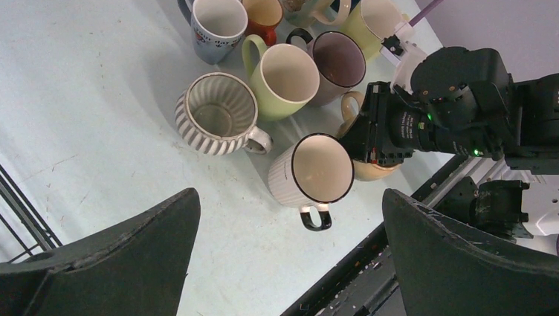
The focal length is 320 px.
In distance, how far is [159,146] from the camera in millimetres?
422

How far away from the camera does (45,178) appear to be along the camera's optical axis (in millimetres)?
369

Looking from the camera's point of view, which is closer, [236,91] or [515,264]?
[515,264]

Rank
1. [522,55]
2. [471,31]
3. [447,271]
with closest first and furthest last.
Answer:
[447,271] < [522,55] < [471,31]

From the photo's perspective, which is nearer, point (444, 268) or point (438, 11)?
point (444, 268)

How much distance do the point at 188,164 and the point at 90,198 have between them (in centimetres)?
11.8

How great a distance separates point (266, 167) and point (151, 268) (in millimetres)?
370

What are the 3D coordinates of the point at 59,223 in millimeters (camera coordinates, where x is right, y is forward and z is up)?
(-245, 364, -73)

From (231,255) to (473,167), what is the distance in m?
0.508

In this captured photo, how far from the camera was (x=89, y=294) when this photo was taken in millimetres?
71

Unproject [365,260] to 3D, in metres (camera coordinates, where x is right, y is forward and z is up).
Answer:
(0.135, 0.493, -0.160)

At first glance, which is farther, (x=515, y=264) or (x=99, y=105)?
(x=99, y=105)

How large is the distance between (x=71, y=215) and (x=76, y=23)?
247 millimetres

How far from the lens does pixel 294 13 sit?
522 millimetres

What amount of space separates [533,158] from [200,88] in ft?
1.161

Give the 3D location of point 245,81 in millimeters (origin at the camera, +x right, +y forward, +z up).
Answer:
(-51, 488, 116)

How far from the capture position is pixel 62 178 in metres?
0.375

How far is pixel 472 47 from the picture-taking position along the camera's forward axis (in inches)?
27.06

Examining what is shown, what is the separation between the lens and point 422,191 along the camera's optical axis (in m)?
0.570

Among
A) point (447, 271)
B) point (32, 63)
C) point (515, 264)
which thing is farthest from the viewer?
point (32, 63)

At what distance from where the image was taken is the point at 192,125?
37.4 centimetres

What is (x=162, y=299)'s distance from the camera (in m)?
0.110

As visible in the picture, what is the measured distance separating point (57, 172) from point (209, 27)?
257 mm
